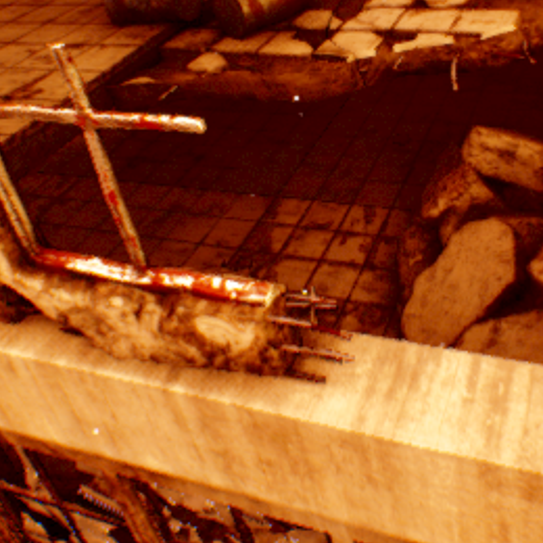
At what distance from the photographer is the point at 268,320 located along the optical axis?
2721mm

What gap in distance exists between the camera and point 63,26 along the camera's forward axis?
7291mm

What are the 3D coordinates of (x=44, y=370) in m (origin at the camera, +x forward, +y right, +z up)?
(3.38, -0.99, -0.40)

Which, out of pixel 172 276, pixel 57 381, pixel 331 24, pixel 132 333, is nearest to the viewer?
pixel 172 276

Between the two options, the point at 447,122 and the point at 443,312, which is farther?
the point at 447,122

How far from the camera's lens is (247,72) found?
5.86m

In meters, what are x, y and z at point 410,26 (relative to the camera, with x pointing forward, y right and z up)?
(5.76, 1.27, 2.26)

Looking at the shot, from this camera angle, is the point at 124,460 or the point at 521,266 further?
the point at 521,266

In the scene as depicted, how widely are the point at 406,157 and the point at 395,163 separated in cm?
21

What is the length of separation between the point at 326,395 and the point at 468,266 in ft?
13.5

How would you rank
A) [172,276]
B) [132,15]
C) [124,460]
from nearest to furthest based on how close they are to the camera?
1. [172,276]
2. [124,460]
3. [132,15]

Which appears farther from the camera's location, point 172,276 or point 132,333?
point 132,333

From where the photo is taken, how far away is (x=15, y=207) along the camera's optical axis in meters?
3.02

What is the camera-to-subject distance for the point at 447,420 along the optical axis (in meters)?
2.56

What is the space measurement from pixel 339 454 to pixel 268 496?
60cm

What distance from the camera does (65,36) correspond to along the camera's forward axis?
6999mm

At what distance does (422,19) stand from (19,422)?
4.47 m

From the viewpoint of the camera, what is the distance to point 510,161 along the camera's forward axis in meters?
6.69

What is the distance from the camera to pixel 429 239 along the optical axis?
7125 mm

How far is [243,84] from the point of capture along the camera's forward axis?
5.99 m

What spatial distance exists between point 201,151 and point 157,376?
26.4ft

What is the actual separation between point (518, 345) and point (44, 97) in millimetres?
4576

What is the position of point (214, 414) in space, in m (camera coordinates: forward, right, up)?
(3.00, -0.21, -0.55)
